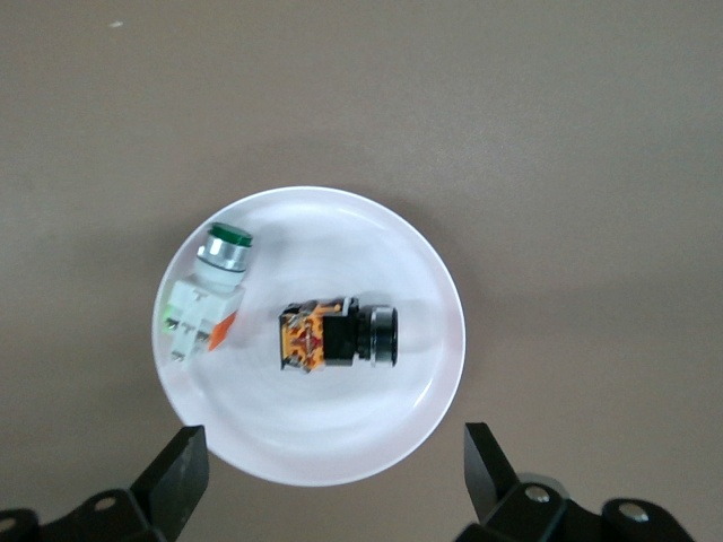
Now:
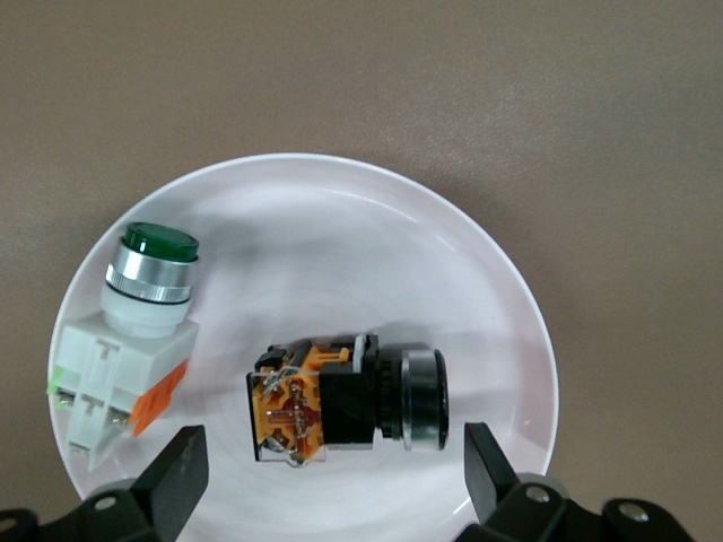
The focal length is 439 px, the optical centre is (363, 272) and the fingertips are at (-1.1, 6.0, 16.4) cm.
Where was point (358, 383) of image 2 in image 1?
[345, 322]
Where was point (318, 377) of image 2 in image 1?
[322, 318]
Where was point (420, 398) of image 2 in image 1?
[382, 334]
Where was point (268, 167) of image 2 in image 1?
[296, 193]
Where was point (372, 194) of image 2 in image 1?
[359, 212]
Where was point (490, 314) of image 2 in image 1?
[428, 289]
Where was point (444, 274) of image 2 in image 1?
[400, 263]
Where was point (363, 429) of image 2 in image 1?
[347, 351]
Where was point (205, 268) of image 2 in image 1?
[254, 252]
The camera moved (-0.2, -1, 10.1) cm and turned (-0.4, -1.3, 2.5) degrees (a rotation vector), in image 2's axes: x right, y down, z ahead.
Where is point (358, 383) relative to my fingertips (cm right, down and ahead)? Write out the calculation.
Same point in image 1: (345, 322)
Lens distortion: small
With the camera's turn undone = (345, 322) rotated by (0.4, 1.3, -2.5) degrees = (357, 319)
Disparity in y = 319 - 383 = -64 px
Pixels from centre = 319 - 272 = 47 px
Depth = (focal length · move down - pixels from centre · move ahead) / disparity = (439 · (-1) - 47 · 10.1) / (-64) = (-439 - 474.7) / (-64) = -913.7 / (-64) = 14.3 cm
Right of the camera = (x - centre x) · depth / focal length = (358 - 363) · 14.3 / 439 = -0.2 cm
Down from the camera = (y - centre y) · depth / focal length = (383 - 272) · 14.3 / 439 = 3.6 cm
From the fingertips = (right, down, depth) - fingertips = (-0.2, 3.6, 14.3) - (-1.1, 6.0, 16.4) = (0.9, -2.4, -2.1) cm
If I closed now, would that point be between the fingertips? no
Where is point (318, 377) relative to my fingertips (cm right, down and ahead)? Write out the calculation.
Same point in image 1: (322, 318)
Lens distortion: small
With the camera's turn undone = (322, 318) rotated by (0.4, 1.3, -2.5) degrees = (334, 316)
Disparity in y = 316 - 377 = -61 px
Pixels from centre = 316 - 272 = 44 px
Depth = (focal length · move down - pixels from centre · move ahead) / disparity = (439 · (-1) - 44 · 10.1) / (-61) = (-439 - 444.4) / (-61) = -883.4 / (-61) = 14.5 cm
Right of the camera = (x - centre x) · depth / focal length = (318 - 363) · 14.5 / 439 = -1.5 cm
Down from the camera = (y - centre y) · depth / focal length = (377 - 272) · 14.5 / 439 = 3.5 cm
From the fingertips = (right, down, depth) - fingertips = (-1.5, 3.5, 14.5) - (-1.1, 6.0, 16.4) = (-0.4, -2.5, -1.9) cm
If I closed now, would that point be between the fingertips? no
